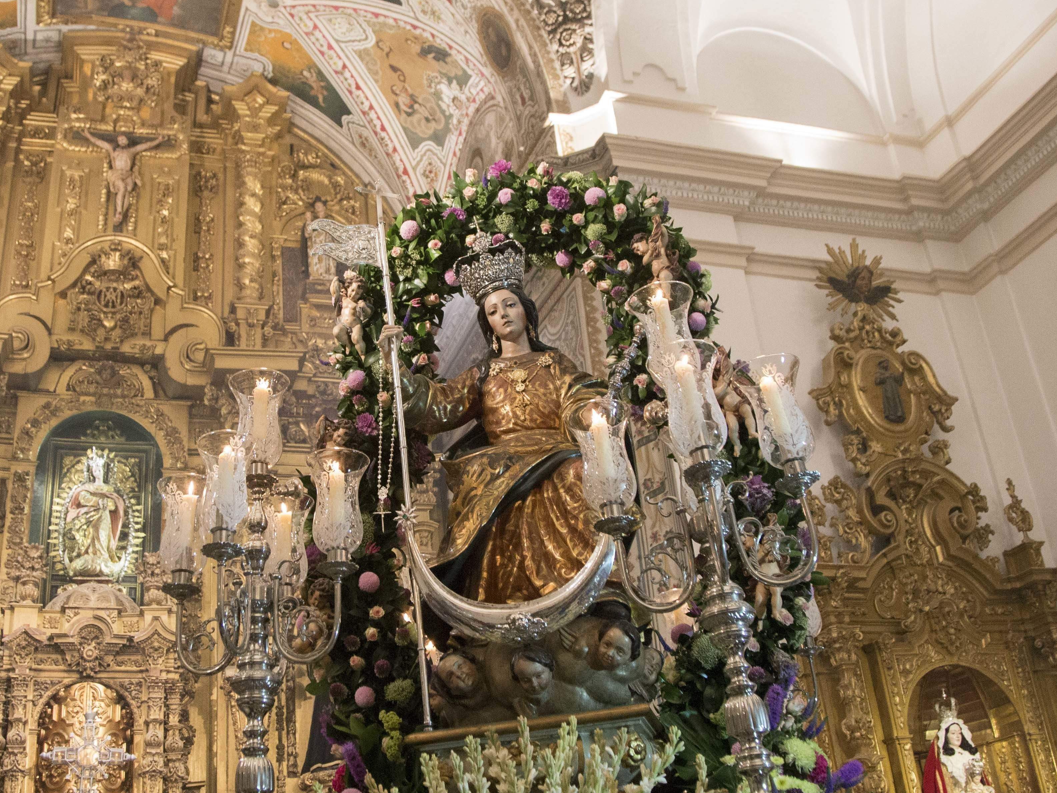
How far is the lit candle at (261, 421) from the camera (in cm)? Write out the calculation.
Edges: (263, 379), (263, 462)
Real size ~ 35.8 cm
Size in pixels = 462 - 379 = 83 px
Focal length ~ 1210 px
Depth = focal length * real size / size in pixels = 1210 * 35.8 / 83 = 521.9 cm
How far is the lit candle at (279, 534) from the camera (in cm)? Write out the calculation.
Edges: (280, 498), (279, 567)
Real size ~ 30.8 cm
Size in pixels = sqrt((280 - 279)**2 + (567 - 498)**2) = 69 px
Depth = focal length * real size / size in pixels = 1210 * 30.8 / 69 = 540.1 cm
